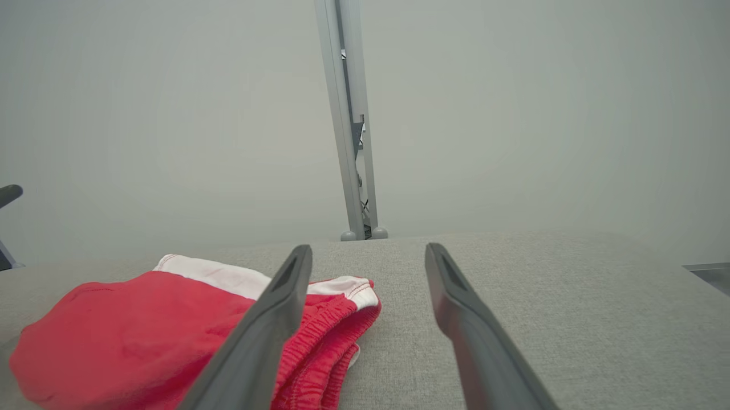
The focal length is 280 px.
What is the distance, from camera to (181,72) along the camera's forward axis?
0.538m

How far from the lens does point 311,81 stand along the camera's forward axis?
1.784ft

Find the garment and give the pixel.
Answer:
(142,330)

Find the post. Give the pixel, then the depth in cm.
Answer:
(351,119), 58.6 cm

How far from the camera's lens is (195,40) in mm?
513

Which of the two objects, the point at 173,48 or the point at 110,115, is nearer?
the point at 173,48

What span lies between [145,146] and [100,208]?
220 mm

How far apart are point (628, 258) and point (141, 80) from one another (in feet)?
2.740

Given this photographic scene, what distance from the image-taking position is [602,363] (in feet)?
0.596

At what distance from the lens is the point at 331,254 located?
351 mm

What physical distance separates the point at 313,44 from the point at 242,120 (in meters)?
0.206

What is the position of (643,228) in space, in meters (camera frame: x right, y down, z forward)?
(0.666, 0.001, 0.646)

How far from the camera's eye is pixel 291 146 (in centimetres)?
59.9

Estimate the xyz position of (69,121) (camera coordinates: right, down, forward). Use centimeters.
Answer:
(-62.9, -22.9, 57.7)

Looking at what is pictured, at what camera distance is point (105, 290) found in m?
0.283

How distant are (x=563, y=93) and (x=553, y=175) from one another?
0.164 metres

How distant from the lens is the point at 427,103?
55.4 centimetres

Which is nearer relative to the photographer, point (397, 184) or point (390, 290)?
point (390, 290)

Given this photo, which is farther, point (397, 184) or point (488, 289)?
point (397, 184)
